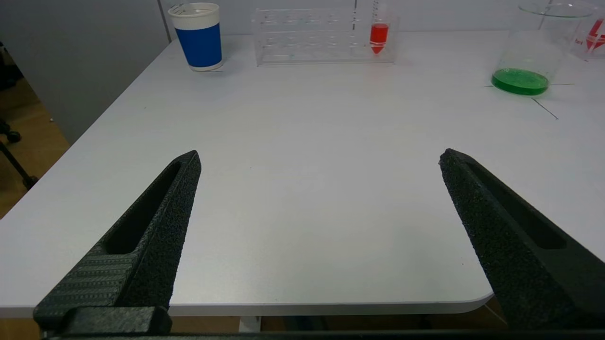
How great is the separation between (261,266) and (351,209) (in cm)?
9.5

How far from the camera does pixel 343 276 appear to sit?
0.751ft

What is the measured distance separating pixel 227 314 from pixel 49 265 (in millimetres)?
154

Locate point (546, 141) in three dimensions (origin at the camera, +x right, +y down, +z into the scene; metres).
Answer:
(0.285, -0.030, 0.348)

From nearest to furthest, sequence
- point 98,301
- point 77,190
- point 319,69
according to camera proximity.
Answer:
point 98,301 → point 77,190 → point 319,69

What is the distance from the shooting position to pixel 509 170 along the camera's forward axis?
1.023ft

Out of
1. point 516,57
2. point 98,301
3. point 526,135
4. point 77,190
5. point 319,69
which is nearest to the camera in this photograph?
point 98,301

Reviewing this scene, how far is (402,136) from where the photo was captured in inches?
14.22

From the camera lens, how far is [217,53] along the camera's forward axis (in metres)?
0.509

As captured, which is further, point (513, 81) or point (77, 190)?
point (513, 81)

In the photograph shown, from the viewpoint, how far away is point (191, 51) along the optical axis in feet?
1.621

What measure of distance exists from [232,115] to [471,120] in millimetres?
308

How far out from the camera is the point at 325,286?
8.79 inches

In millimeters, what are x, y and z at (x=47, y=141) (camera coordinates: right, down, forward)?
(-1473, -153, 1761)

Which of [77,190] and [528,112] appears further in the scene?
[528,112]

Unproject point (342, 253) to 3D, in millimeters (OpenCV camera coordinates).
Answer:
(35, 69, 244)

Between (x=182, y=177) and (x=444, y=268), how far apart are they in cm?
21.1

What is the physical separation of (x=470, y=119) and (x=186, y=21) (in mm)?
426

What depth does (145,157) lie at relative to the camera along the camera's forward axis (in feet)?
1.136

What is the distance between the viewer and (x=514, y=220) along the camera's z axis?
8.3cm

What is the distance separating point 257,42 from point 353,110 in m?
0.265

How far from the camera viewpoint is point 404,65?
51.6 cm

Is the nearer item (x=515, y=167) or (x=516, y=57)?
(x=515, y=167)
